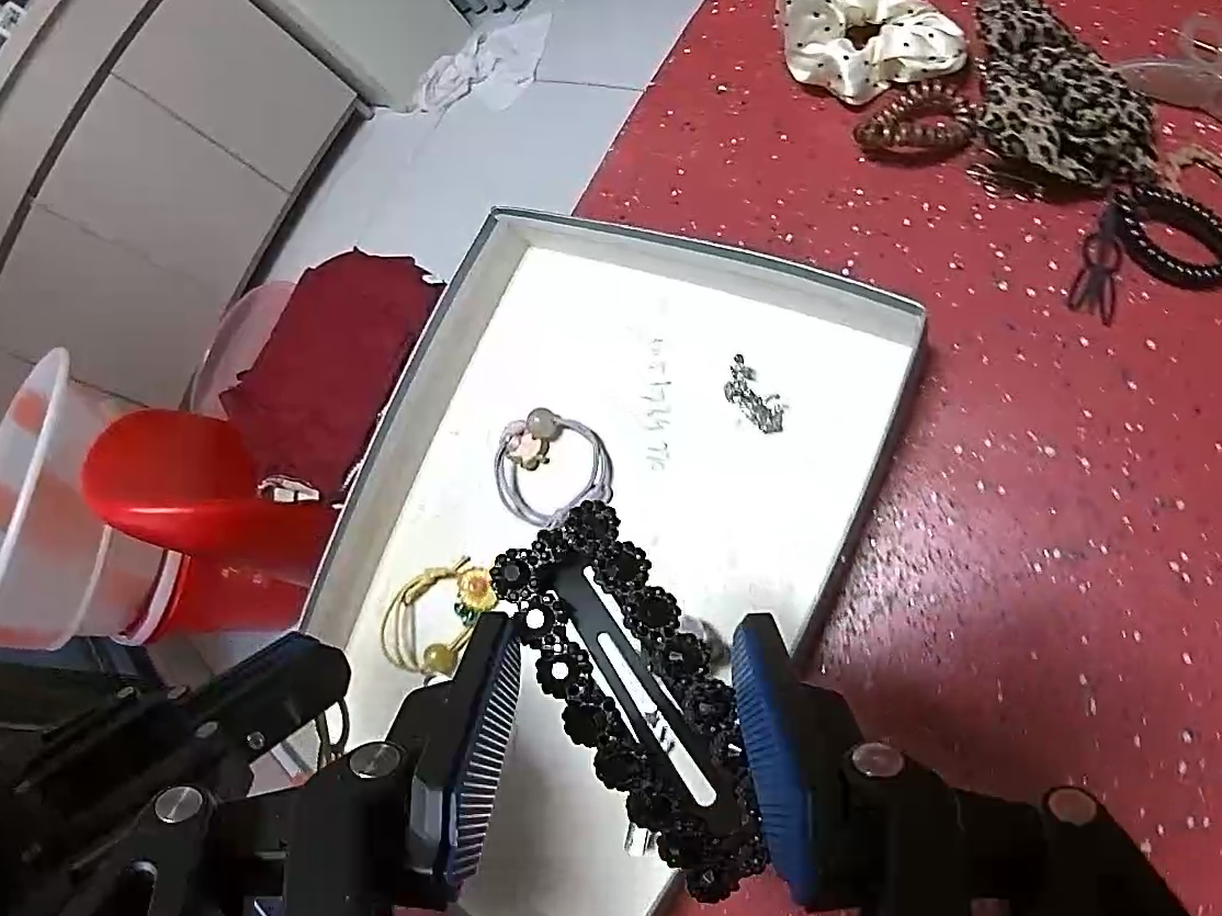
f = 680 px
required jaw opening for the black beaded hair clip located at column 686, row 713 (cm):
2.8
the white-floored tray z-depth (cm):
29.9
